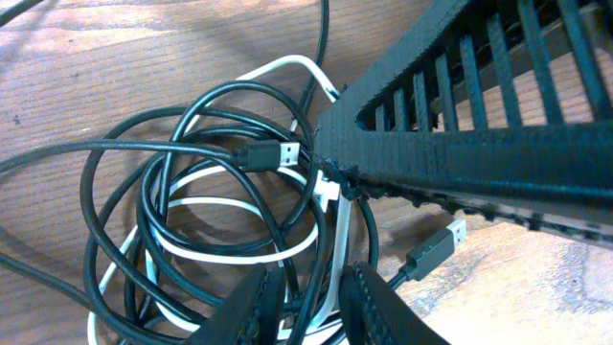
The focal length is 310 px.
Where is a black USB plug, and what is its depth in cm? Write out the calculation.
Location: (264, 154)
Opposite edges: (237, 157), (298, 153)
Span in the image = sqrt((298 - 237)^2 + (157 - 153)^2) = 61 px
Physical span: about 3.1 cm
Depth = focal length * physical span / span in the image = 310 * 3.1 / 61 = 15.8 cm
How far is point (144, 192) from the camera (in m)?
0.143
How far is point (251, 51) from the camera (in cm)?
19.1
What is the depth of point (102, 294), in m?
0.138
